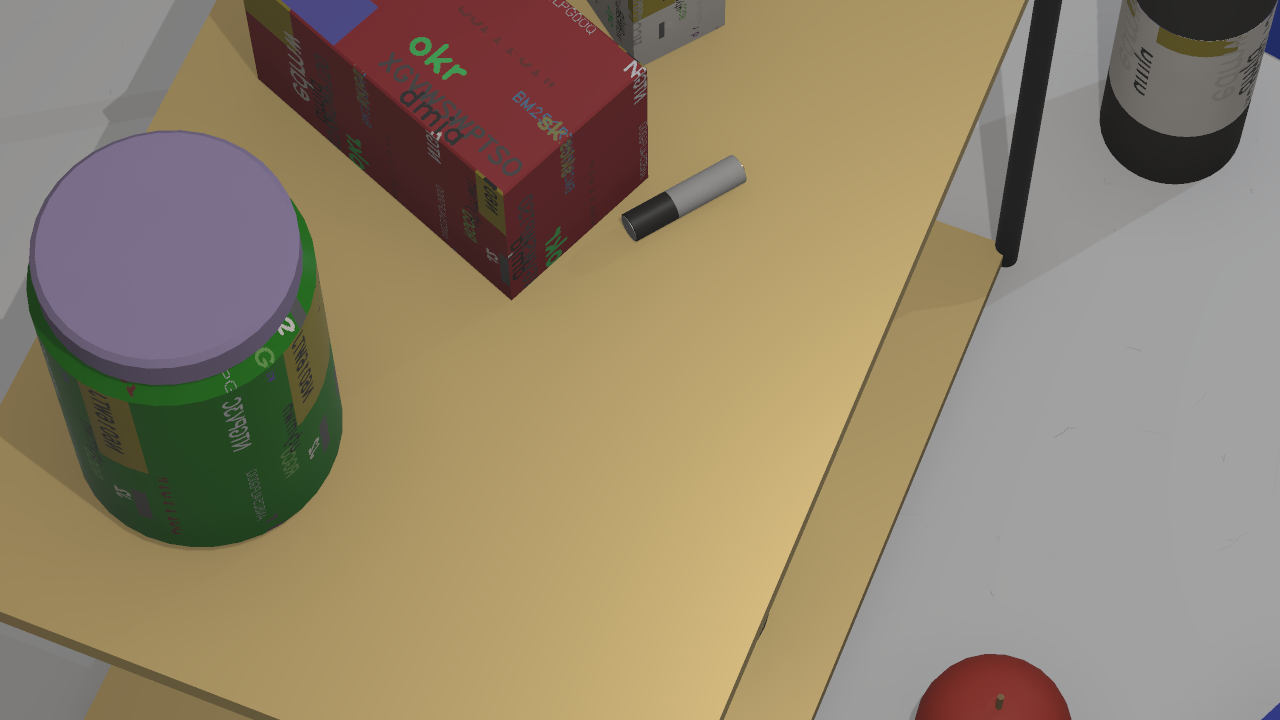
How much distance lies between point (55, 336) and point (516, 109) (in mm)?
175

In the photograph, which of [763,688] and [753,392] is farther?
[763,688]

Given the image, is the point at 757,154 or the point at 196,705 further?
the point at 196,705

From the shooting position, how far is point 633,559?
4.063ft

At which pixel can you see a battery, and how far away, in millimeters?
[683,198], 1286 millimeters

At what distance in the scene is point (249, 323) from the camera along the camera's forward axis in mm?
1131

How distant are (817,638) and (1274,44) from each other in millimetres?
1078

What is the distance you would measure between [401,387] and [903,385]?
0.335 m

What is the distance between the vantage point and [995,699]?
143.5 centimetres

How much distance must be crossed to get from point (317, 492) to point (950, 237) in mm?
411

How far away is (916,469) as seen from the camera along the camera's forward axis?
60.45 inches

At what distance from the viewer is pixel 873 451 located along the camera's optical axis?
60.32 inches

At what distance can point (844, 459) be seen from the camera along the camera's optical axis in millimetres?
1531

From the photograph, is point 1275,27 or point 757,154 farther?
point 1275,27

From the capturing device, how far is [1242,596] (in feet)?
4.966

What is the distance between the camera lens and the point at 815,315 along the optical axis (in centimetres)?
127.8

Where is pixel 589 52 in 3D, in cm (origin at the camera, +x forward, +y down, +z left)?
(123.8, -10.0, 1.6)

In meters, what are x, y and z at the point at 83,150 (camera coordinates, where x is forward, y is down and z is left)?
(1.608, -0.088, 0.234)
